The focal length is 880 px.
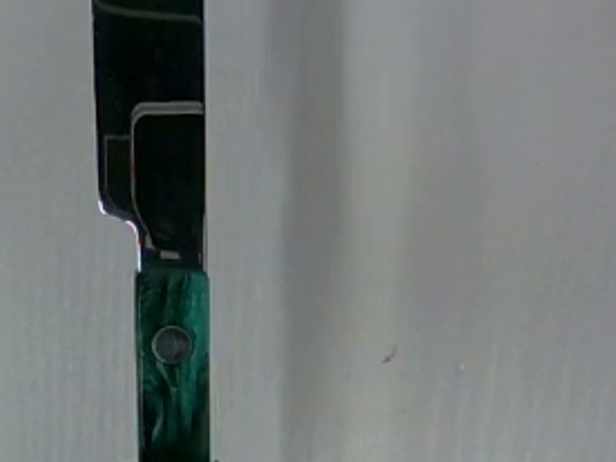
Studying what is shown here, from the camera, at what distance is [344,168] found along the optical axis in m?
0.21

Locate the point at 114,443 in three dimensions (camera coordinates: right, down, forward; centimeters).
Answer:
(-4.8, 5.3, 21.0)

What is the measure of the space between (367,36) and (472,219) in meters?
0.05

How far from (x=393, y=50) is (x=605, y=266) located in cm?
7.3

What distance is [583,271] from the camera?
0.22 m

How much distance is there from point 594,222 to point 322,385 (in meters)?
0.07

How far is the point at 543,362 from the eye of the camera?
0.22 metres

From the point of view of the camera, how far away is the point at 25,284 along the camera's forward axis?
0.20m

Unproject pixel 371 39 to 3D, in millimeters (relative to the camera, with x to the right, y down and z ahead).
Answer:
(14, -43, 211)

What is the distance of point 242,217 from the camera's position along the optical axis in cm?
21.0

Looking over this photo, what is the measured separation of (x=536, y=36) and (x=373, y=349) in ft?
0.27

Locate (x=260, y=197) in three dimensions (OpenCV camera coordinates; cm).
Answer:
(-1.2, -0.8, 21.0)

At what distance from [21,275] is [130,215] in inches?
3.21

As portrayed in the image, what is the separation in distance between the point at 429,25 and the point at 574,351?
3.38 inches

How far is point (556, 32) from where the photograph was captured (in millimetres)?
215

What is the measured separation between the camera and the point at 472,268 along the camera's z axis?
0.22m

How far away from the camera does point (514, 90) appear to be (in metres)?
0.21

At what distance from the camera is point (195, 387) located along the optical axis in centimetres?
13.8
